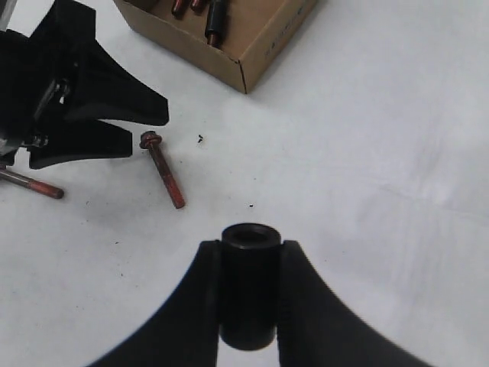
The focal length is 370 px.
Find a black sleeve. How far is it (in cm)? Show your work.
Position in the image: (251, 287)
Endpoints: (244, 350), (252, 224)
Size in the image = sqrt((252 - 244)^2 + (350 - 224)^2) = 126 px
Actual size: about 3.7 cm
Depth = focal length * actual size / size in the image = 370 * 3.7 / 126 = 10.9 cm
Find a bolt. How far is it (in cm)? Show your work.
Position in the image: (163, 169)
Endpoints: (146, 131), (175, 207)
Size in the image = sqrt((175 - 146)^2 + (207 - 131)^2) = 81 px
Actual size: about 7.3 cm
Depth = focal length * actual size / size in the image = 370 * 7.3 / 81 = 33.3 cm
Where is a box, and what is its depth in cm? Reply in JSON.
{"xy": [263, 45], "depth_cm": 32.4}
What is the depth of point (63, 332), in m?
0.305
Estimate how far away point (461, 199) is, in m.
0.309
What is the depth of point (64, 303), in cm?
31.2
